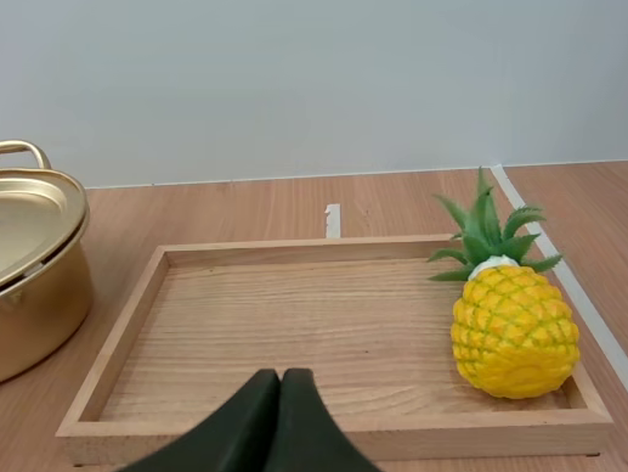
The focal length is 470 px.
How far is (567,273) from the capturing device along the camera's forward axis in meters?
0.326

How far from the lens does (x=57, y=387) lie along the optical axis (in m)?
0.280

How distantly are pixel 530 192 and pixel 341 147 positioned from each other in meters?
0.181

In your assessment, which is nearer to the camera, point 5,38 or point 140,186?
point 5,38

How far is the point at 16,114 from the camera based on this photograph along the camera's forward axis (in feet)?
1.506

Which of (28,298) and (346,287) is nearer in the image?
(28,298)

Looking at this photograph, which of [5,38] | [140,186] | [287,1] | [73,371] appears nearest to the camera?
[73,371]

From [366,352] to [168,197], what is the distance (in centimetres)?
28.7

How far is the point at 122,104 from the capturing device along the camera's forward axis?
44.8 cm

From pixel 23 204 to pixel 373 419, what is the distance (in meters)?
0.270

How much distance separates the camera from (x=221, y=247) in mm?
347

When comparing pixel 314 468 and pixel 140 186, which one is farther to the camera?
pixel 140 186

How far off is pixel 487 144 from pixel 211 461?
450 millimetres

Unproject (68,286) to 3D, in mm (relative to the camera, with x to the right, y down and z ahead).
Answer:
(-153, 32, 298)

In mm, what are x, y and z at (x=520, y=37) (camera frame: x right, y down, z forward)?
(175, -168, 398)

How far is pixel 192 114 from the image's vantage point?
452 mm

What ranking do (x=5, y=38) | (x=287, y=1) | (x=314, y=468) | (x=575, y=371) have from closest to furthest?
(x=314, y=468)
(x=575, y=371)
(x=287, y=1)
(x=5, y=38)

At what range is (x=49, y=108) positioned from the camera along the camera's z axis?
454 mm

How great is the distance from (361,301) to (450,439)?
0.376 feet

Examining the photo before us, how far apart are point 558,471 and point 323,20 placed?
0.360 meters

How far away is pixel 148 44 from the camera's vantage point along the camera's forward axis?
0.414 m

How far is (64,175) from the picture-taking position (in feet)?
1.117

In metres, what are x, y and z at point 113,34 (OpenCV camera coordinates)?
(-0.168, -0.169, 0.411)
